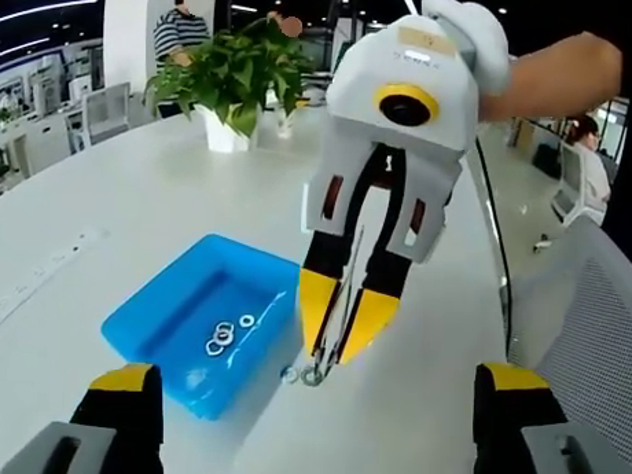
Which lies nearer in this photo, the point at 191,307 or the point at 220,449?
the point at 220,449

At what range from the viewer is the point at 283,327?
0.279 m

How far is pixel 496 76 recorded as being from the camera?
0.099 m

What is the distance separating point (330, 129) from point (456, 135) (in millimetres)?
73

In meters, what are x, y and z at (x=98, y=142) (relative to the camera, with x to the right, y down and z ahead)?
(-1.758, -0.769, 1.765)

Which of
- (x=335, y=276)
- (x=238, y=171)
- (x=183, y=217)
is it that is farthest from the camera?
(x=238, y=171)

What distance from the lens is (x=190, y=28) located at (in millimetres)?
1262

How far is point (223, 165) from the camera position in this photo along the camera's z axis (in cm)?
61.5

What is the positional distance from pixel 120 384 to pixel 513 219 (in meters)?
2.797

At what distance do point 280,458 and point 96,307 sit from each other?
26.1cm

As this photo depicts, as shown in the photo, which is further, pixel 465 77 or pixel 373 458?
pixel 373 458

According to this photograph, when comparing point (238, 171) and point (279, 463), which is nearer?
point (279, 463)

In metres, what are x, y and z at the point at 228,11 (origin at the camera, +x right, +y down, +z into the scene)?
(-1.112, -2.881, 2.755)

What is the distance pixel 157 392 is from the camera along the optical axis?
0.084 meters

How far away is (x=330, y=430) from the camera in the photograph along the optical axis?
194 mm

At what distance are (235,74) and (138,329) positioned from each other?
1.583ft

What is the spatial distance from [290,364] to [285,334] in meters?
0.035

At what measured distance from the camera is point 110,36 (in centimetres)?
209.1

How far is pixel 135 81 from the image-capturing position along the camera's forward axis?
2297mm

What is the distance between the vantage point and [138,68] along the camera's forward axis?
2199mm

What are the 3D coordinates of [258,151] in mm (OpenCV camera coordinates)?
(-144, -216, 703)

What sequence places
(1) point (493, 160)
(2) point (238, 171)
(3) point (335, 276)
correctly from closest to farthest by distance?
(3) point (335, 276), (2) point (238, 171), (1) point (493, 160)

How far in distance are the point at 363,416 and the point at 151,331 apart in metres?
0.212
